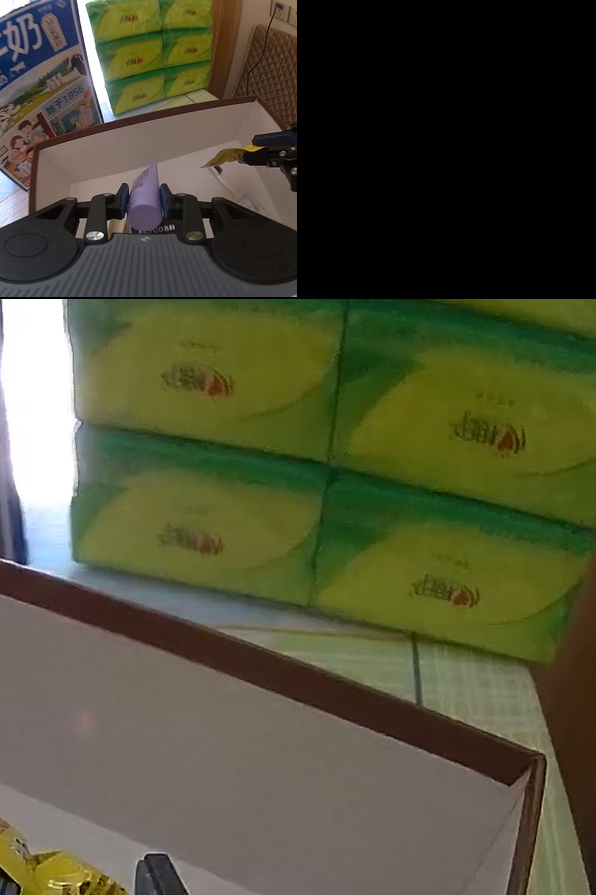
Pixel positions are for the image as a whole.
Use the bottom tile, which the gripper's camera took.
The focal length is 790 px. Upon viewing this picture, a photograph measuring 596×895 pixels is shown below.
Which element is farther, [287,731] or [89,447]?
[89,447]

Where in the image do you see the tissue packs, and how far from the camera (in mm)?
[349, 368], 343 mm

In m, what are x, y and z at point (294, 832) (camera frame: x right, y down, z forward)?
(0.001, 0.077, 0.256)

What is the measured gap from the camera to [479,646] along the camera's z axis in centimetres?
40.8

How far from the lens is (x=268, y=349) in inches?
13.56

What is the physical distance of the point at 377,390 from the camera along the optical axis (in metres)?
0.35

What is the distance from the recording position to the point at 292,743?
0.764 ft

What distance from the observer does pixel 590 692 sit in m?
0.63

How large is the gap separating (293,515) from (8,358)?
156mm

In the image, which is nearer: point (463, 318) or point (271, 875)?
point (271, 875)

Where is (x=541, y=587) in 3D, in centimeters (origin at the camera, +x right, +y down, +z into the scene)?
(12.1, -0.6, 38.1)

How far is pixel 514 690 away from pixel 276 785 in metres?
0.20

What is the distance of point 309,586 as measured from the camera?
1.339 ft

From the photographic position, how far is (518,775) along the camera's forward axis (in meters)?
0.21

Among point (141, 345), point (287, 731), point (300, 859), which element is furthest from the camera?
point (141, 345)

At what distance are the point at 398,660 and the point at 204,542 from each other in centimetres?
11.5

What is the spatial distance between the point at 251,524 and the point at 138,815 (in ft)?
0.54

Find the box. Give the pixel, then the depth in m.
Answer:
[188, 690], 0.236 m

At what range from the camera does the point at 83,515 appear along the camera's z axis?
40.7 centimetres
